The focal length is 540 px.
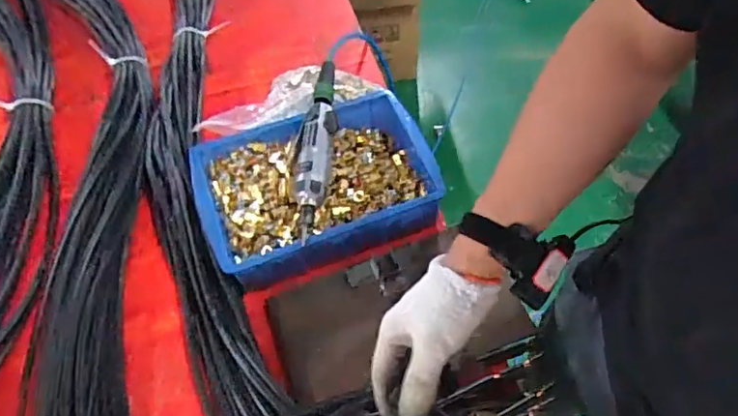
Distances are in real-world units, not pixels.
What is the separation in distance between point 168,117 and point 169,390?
411 millimetres

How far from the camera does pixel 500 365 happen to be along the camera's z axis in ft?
2.075

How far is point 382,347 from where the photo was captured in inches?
18.70

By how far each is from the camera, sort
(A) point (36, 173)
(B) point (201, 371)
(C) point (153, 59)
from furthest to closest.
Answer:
(C) point (153, 59)
(A) point (36, 173)
(B) point (201, 371)

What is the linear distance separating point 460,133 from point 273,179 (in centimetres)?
132.4

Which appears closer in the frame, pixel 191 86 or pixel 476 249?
pixel 476 249

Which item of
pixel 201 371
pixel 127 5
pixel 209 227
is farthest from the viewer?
pixel 127 5

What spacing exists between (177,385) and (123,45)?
1.960 feet

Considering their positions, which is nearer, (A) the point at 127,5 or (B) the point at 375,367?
(B) the point at 375,367

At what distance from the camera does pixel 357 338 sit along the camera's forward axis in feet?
2.194

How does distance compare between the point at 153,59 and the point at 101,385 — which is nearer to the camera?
the point at 101,385

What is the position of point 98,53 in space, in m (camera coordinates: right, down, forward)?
(-0.424, -0.244, 0.938)

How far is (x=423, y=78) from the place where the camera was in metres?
1.958

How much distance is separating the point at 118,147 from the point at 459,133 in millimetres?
1288

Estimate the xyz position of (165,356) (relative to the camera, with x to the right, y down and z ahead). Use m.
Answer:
(-0.243, 0.182, 0.690)

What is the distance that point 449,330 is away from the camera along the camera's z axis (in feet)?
1.424

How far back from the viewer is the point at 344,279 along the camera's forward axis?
715 millimetres

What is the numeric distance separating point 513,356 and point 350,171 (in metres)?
0.331

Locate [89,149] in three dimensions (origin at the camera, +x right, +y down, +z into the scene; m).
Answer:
(-0.416, -0.087, 0.887)

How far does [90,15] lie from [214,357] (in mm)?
652

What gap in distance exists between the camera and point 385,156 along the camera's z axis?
804 mm

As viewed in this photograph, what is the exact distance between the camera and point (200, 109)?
89.3cm

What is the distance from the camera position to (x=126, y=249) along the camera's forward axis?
794 mm
